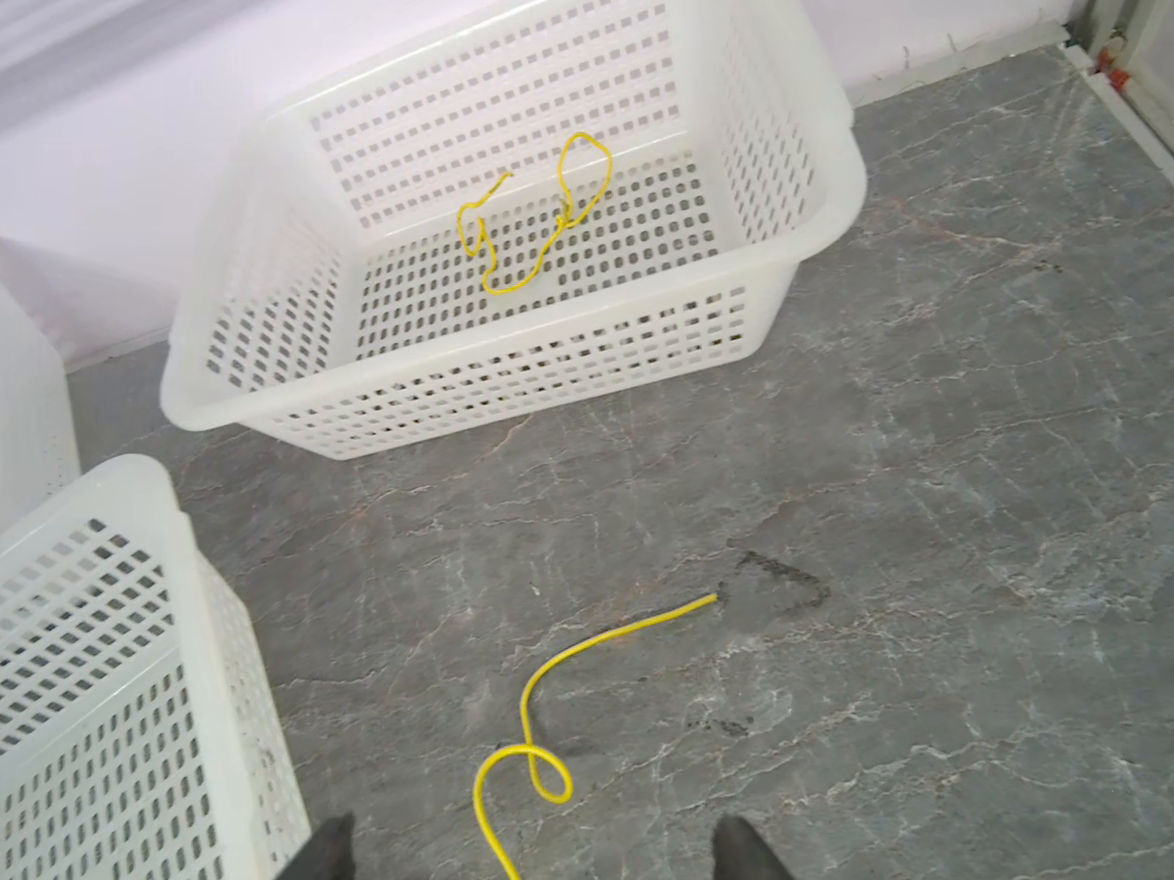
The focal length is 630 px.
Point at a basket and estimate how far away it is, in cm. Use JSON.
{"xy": [345, 340], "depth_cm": 45.4}
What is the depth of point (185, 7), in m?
0.393
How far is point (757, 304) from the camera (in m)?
0.292
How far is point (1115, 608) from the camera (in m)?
0.248
